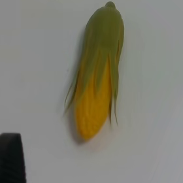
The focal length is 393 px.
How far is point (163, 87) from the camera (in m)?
0.467
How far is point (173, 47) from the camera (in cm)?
50.7
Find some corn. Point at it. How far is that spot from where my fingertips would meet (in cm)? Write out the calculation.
Where the fingertips would meet: pixel (160, 164), depth ~ 12.0 cm
Corn: pixel (98, 74), depth ~ 42.8 cm
Ahead = object depth - fingertip depth = 42.8 - 12.0 = 30.8 cm
Right of the fingertips ~ -5.5 cm
Down from the fingertips ~ -1.8 cm
Straight-line distance = sqrt(ahead**2 + right**2 + down**2) = sqrt(30.8**2 + (-5.5)**2 + (-1.8)**2) = 31.3 cm
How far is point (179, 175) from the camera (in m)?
0.397
